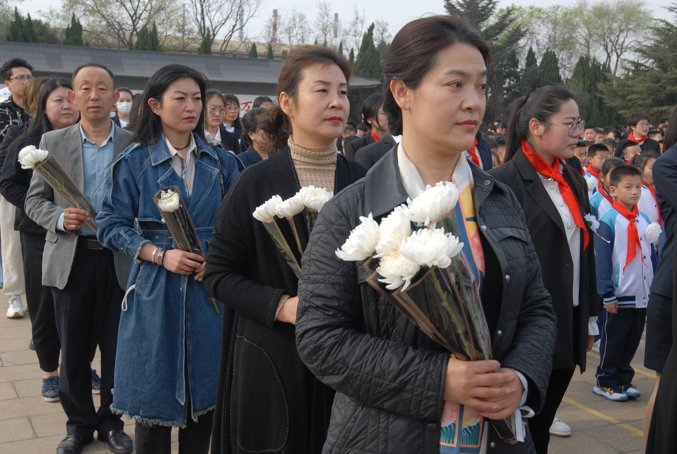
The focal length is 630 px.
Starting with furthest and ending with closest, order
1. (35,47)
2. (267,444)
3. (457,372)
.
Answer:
1. (35,47)
2. (267,444)
3. (457,372)

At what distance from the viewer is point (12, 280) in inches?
261

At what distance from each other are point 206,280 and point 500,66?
39.6m

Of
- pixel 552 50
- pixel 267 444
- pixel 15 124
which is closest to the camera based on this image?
pixel 267 444

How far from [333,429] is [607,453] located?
115 inches

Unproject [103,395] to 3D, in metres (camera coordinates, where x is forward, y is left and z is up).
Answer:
(3.88, 1.44, -1.04)

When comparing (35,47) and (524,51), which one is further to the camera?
(524,51)

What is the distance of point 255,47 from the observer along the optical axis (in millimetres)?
41844

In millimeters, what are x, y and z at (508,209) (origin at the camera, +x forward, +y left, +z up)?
(1902, -512, 54)

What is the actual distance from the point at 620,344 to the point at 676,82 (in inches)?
1377

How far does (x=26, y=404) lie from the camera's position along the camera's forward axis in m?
4.50

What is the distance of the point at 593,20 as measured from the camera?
60219 mm

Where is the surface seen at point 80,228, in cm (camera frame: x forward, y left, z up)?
(367, 150, -1)

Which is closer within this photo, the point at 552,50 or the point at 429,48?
the point at 429,48

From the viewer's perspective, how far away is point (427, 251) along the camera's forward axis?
127 cm

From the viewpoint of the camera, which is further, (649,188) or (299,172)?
(649,188)

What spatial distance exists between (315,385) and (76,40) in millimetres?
35641

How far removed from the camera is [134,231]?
120 inches

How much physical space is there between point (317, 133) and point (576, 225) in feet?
5.44

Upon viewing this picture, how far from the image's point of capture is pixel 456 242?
1.32 meters

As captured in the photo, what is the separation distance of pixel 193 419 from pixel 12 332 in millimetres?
4059

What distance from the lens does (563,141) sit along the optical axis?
3.50 m

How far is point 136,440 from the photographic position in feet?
10.0
